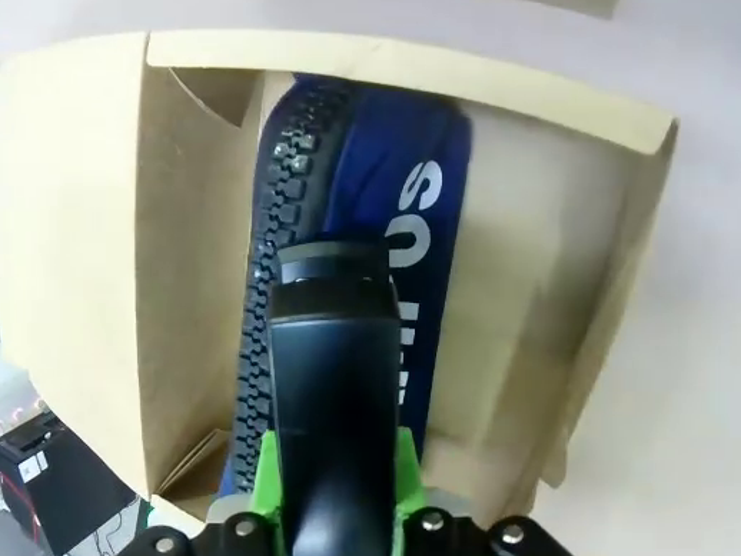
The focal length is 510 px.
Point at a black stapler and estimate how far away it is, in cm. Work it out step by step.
Position in the image: (332, 410)
Opposite edges: (276, 433), (396, 433)
Apparent span = 396 - 276 = 120 px
Physical span ~ 2.6 cm
Distance from the camera = focal length * physical span / apparent span = 510 * 2.6 / 120 = 11.1 cm
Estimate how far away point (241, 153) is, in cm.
24.2
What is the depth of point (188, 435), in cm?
28.4
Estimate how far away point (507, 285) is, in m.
0.22
